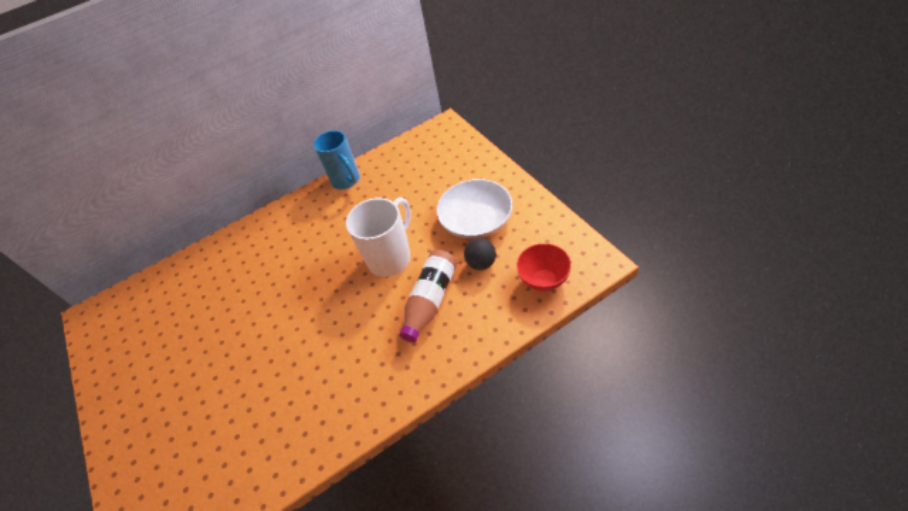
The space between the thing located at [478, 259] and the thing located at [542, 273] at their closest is 1.7 inches.
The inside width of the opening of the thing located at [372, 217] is 3.4 inches.
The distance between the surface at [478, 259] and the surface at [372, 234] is 8.4 inches.
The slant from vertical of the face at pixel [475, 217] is 90°.
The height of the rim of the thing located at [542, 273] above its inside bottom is 1.7 inches.
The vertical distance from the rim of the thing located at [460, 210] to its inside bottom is 1.3 inches.
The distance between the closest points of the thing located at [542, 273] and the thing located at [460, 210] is 3.1 inches.
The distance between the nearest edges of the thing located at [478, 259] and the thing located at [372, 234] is 4.1 inches.
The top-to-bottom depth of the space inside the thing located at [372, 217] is 4.3 inches.
